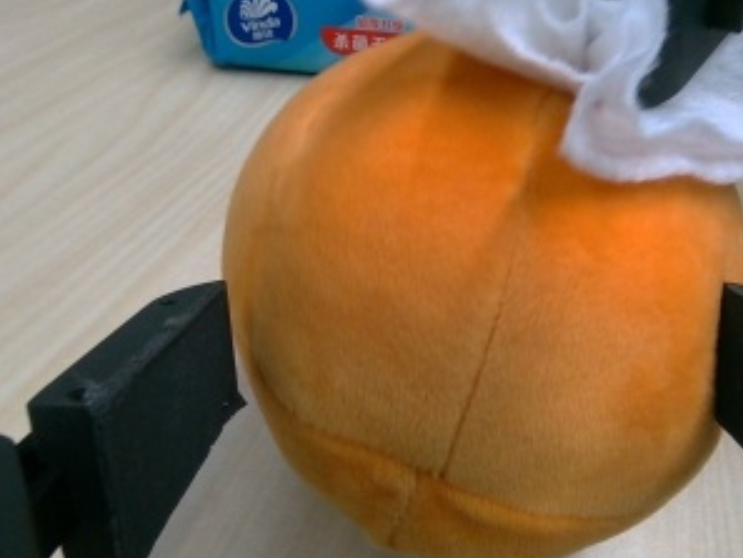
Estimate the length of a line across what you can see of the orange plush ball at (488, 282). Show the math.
True size ≈ 7.4 cm
Endpoints: (380, 541), (567, 96)
Size in the image = √((567 - 380)² + (541 - 96)²) = 483 px
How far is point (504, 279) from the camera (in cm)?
7.9
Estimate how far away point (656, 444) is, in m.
0.085
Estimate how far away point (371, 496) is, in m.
0.079
